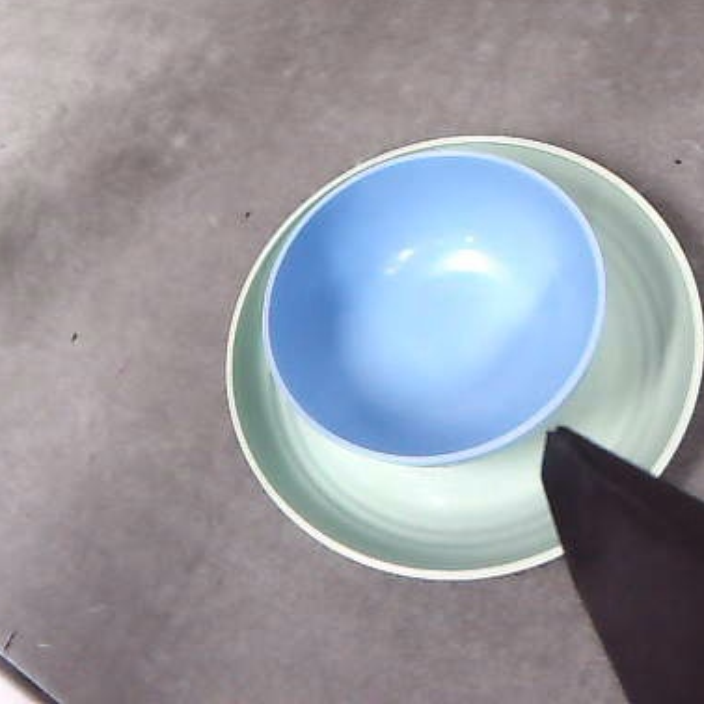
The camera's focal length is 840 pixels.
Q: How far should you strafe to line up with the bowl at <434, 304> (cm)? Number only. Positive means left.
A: -9.2
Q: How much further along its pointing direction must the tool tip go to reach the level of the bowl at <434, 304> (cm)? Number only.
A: 24.8
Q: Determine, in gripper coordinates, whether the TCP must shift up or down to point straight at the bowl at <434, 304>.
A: down
